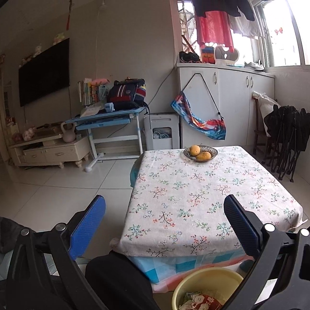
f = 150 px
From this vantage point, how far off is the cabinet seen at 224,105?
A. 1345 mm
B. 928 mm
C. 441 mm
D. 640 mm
A
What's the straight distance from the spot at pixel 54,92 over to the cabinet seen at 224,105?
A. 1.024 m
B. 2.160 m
B
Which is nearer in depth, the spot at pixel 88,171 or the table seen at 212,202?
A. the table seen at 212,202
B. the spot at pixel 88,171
A
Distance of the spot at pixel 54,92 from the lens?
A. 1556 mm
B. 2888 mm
A
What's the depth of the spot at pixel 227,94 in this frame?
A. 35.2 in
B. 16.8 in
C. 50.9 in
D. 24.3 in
C
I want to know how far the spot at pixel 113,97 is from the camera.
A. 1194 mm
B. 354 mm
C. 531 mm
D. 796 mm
A
